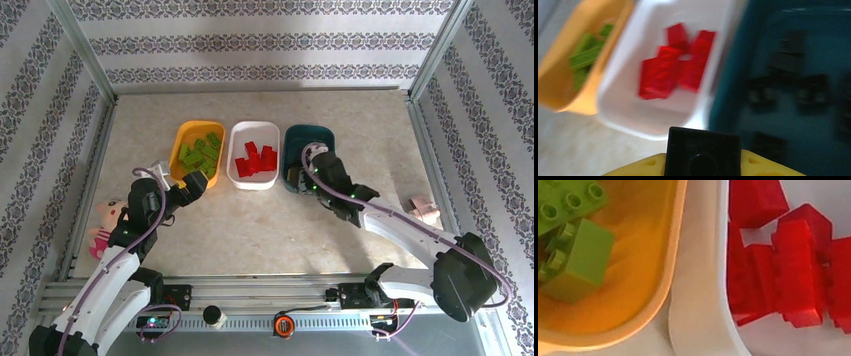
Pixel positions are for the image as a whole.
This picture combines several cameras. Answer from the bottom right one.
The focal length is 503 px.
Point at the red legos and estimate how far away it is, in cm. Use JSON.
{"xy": [798, 273], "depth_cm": 32.0}
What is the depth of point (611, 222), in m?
0.285
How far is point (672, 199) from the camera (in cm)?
25.1
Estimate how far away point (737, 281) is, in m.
0.316
